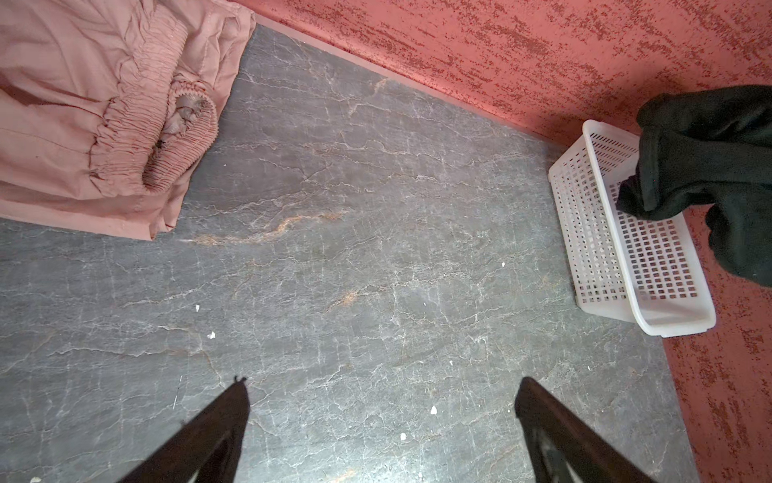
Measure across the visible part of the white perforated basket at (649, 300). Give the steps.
Actual span ≈ 22.7 cm
Edge pixels: (567, 251), (681, 214)
Span in the image = √((681 − 567)² + (251 − 214)²) = 120 px
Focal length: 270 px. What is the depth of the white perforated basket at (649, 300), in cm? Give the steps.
Depth = focal length × actual span ÷ span in the image = 270 × 22.7 ÷ 120 = 51.1 cm
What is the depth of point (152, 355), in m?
0.25
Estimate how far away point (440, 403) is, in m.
0.35
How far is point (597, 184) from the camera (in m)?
0.48
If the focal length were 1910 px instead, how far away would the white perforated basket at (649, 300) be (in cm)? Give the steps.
Depth = focal length × actual span ÷ span in the image = 1910 × 22.7 ÷ 120 = 361.3 cm
